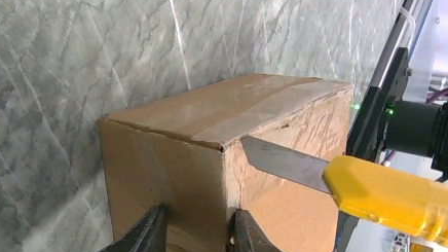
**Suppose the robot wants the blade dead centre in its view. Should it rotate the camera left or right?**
Right

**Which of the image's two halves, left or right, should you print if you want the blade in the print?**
Right

